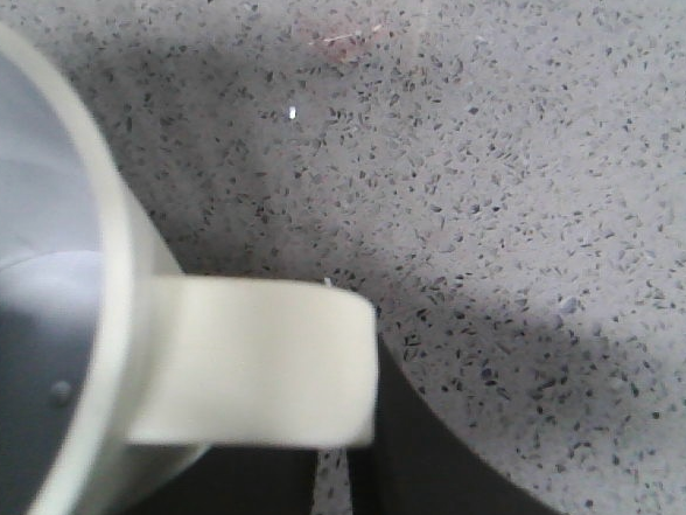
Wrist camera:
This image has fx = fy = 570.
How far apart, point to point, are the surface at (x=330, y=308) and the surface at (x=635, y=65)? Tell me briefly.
It's about 15.5 cm.

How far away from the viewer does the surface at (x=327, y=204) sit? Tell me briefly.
Approximately 16.6 cm.

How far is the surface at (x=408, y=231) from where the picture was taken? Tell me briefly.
Roughly 16.5 cm.

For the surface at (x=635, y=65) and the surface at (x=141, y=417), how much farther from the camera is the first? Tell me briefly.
Estimated 11.2 cm.

